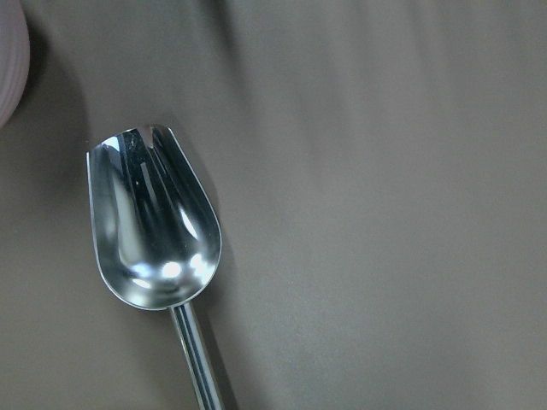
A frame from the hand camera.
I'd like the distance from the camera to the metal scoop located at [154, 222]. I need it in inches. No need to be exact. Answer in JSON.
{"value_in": 12}
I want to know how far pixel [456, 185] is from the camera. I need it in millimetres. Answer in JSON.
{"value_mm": 343}
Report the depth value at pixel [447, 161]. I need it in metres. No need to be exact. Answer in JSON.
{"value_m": 0.34}
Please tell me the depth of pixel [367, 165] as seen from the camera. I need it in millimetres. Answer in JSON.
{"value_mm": 339}
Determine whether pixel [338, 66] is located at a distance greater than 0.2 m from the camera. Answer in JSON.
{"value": true}
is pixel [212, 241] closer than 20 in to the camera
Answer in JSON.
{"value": true}
